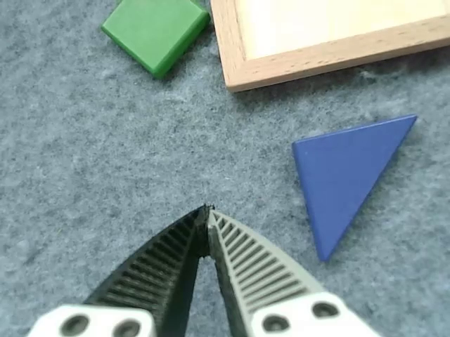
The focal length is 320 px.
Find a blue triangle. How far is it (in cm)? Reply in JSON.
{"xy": [341, 164], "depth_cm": 11.8}
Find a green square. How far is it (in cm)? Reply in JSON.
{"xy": [155, 31], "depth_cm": 13.5}
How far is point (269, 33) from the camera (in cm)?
13.4
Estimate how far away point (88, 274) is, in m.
0.142
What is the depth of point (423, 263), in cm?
12.0
